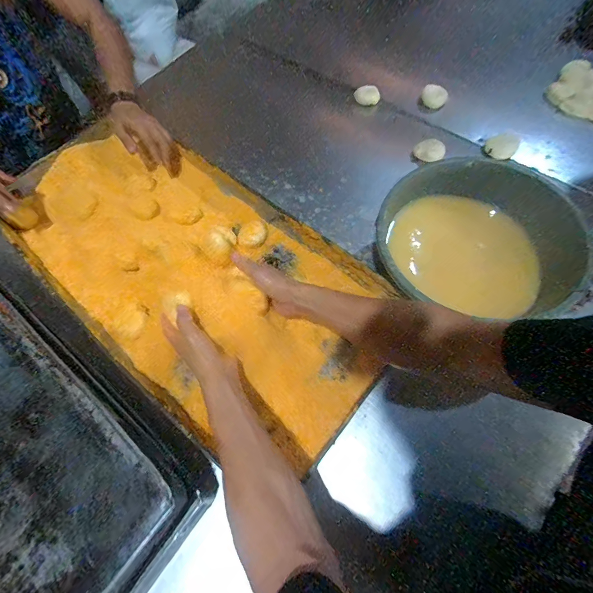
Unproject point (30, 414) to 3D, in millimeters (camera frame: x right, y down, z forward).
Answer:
(-388, 171, 468)

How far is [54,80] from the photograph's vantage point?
0.667 metres

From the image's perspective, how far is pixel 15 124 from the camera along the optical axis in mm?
669

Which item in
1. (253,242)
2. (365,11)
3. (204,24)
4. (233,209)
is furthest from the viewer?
(204,24)

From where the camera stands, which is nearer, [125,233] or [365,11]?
[125,233]

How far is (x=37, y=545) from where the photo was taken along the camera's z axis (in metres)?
0.399

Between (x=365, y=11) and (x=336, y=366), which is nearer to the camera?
(x=336, y=366)

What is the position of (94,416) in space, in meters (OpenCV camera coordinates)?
(-0.289, 0.172, 0.462)

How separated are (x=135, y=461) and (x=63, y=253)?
42.0 cm

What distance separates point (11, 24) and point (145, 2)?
1480 millimetres

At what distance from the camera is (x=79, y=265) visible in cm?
61.0

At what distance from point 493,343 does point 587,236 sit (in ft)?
1.150

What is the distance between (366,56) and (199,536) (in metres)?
1.077

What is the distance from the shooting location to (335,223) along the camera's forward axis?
66.3 centimetres

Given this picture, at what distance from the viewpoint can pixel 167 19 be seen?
1711 millimetres

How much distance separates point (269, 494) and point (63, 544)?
0.287 meters

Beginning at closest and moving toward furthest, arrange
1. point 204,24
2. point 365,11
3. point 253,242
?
point 253,242 < point 365,11 < point 204,24

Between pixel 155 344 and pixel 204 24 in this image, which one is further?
pixel 204 24

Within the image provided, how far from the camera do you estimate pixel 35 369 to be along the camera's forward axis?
49.0 cm

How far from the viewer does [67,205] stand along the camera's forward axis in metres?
0.648

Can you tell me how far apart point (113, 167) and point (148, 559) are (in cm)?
67.9

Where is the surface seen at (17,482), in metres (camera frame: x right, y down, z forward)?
(-0.378, 0.252, 0.434)

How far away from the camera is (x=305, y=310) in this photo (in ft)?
1.564
